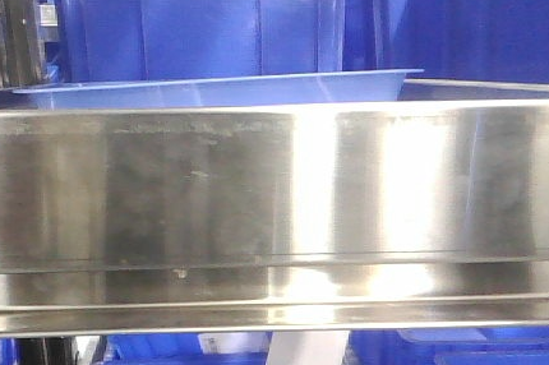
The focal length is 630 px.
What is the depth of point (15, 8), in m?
1.011
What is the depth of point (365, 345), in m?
1.228
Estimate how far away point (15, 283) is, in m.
0.305
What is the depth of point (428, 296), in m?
0.313
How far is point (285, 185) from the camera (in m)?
0.265
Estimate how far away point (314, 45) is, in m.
0.738
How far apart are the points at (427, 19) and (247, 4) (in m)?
0.286
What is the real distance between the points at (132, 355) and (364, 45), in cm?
57.7
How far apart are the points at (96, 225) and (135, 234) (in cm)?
1.7
